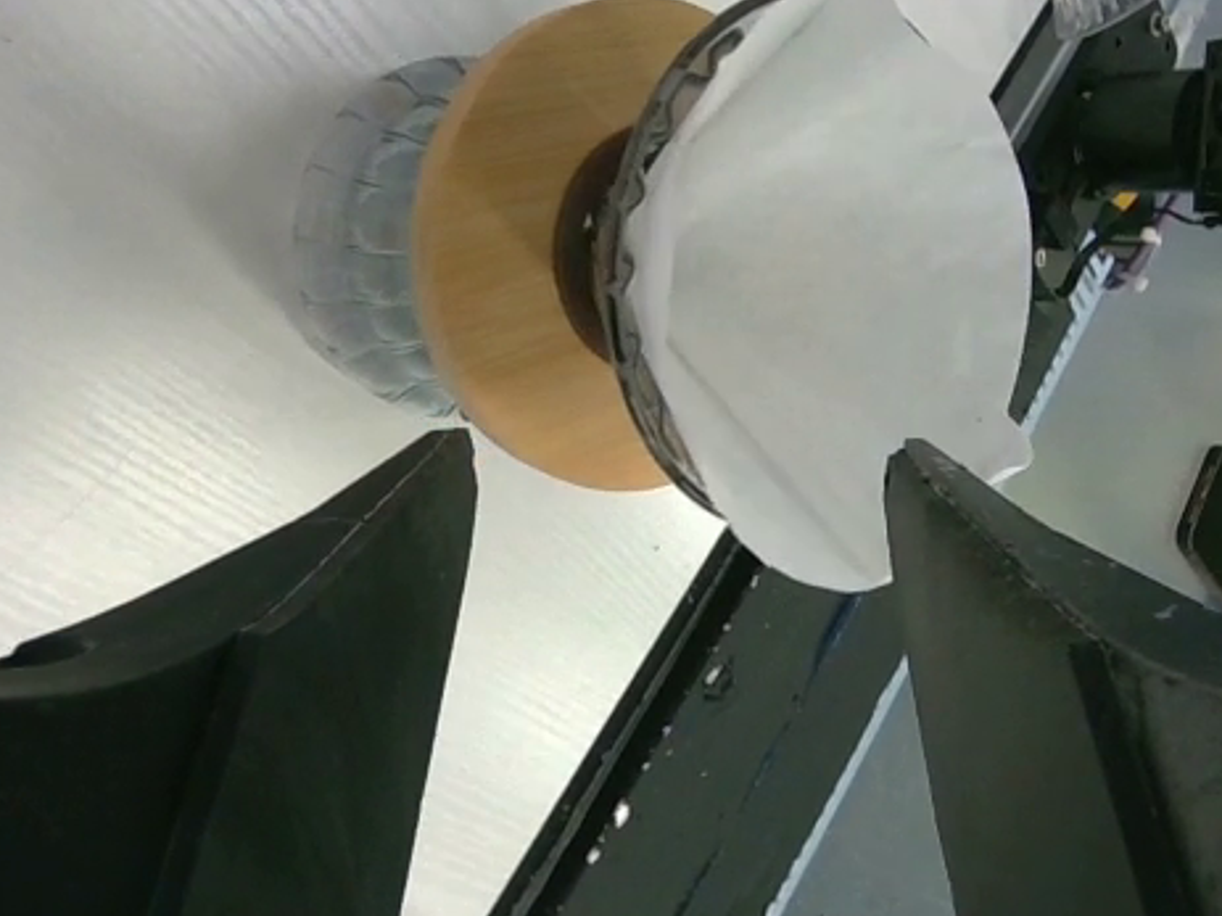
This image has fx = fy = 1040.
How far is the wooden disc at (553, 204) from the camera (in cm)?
23.0
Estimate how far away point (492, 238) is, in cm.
21.9
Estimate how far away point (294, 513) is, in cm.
31.0
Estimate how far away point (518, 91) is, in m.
0.219
